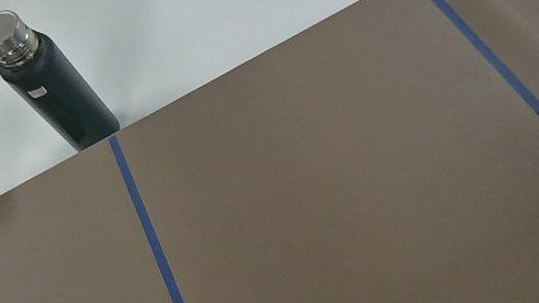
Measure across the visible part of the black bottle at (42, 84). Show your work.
Real size ≈ 6.6 cm
Opposite edges: (27, 100), (67, 60)
Size in pixels = √((67 - 27)² + (100 - 60)²) = 57 px
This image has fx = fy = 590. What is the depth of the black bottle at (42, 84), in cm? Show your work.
Depth = focal length · real size / size in pixels = 590 · 6.6 / 57 = 68.3 cm
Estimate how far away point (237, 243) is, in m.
0.593
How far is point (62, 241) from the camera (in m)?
0.641
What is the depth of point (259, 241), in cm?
58.8
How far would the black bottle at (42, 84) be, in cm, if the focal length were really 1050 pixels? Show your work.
Depth = focal length · real size / size in pixels = 1050 · 6.6 / 57 = 121.6 cm
